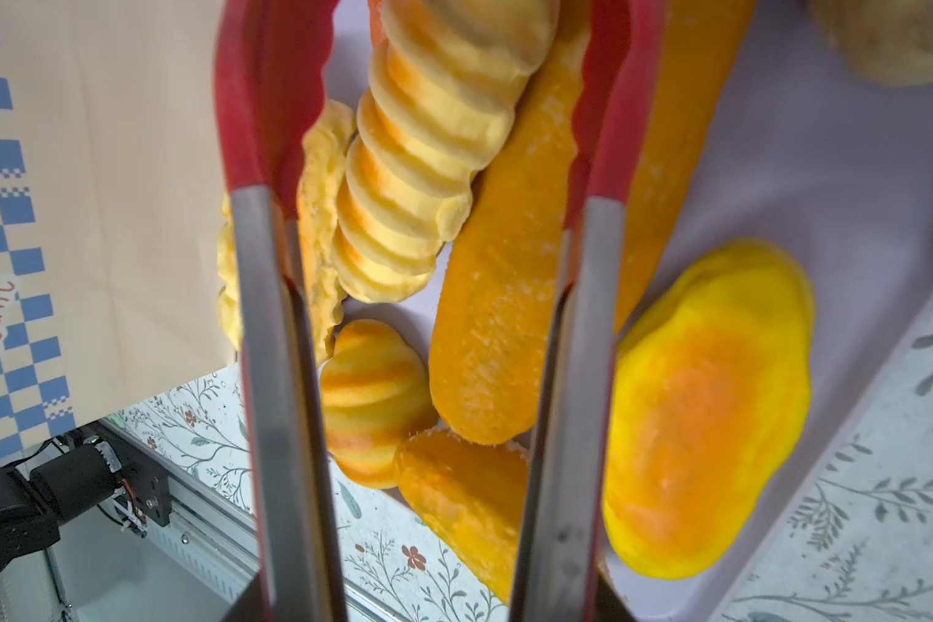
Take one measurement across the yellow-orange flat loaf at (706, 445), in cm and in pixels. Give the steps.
Physical span ≈ 11.5 cm
Edge pixels: (692, 577), (728, 244)
Span in the image = √((728 − 692)² + (577 − 244)²) = 335 px
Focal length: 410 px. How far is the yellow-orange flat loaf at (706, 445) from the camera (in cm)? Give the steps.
Distance = focal length × physical span / span in the image = 410 × 11.5 / 335 = 14.1 cm
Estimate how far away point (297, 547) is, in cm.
6.1
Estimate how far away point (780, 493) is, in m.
0.159
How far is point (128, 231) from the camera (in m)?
0.220
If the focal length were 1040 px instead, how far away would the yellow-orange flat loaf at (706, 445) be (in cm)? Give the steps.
Distance = focal length × physical span / span in the image = 1040 × 11.5 / 335 = 35.7 cm
